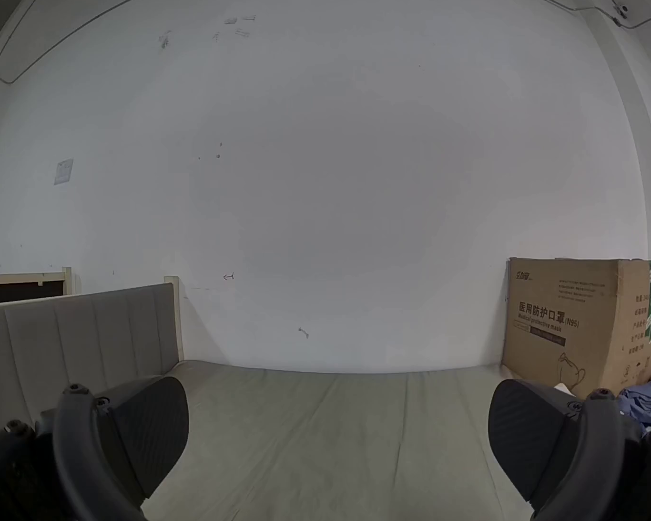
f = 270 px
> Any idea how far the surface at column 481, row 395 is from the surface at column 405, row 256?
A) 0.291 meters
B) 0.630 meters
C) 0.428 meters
B) 0.630 meters
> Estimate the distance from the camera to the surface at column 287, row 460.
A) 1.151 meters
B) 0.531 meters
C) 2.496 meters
B) 0.531 meters
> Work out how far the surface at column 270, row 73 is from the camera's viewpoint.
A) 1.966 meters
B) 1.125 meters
B) 1.125 meters
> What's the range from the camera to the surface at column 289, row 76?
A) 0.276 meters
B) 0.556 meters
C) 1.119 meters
C) 1.119 meters
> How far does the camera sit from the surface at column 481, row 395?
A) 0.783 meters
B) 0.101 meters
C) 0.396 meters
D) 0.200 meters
A) 0.783 meters
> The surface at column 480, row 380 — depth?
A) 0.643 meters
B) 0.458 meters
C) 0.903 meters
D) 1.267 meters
C) 0.903 meters
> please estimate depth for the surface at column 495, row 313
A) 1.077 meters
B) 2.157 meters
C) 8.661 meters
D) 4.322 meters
A) 1.077 meters
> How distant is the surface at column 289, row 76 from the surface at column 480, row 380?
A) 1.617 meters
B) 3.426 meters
A) 1.617 meters
